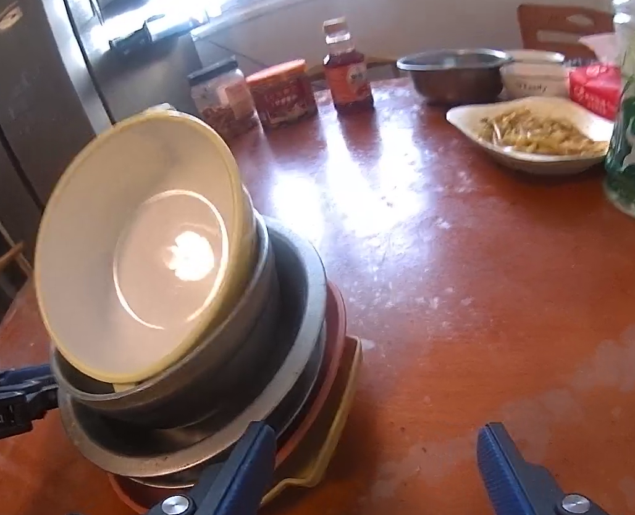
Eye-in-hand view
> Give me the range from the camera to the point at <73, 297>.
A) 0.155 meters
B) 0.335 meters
A
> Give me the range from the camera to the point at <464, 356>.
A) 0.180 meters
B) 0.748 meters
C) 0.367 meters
A
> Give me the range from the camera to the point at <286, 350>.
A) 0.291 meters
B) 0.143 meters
B
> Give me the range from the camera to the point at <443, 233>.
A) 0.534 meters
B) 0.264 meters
B
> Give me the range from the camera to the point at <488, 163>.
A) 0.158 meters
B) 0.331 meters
B
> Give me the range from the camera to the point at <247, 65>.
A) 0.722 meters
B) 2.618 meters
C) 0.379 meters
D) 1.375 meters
D
